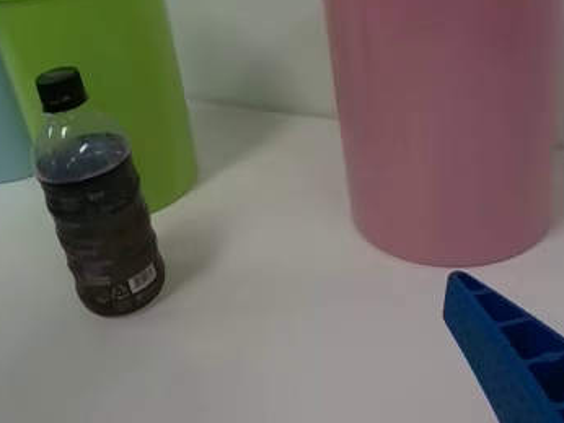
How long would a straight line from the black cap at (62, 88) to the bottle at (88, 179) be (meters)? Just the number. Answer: 0.063
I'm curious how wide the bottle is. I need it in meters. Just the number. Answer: 0.064
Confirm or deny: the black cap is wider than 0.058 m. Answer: No.
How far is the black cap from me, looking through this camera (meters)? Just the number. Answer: 0.414
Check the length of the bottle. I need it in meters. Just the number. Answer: 0.187
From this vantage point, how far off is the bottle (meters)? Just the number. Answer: 0.425
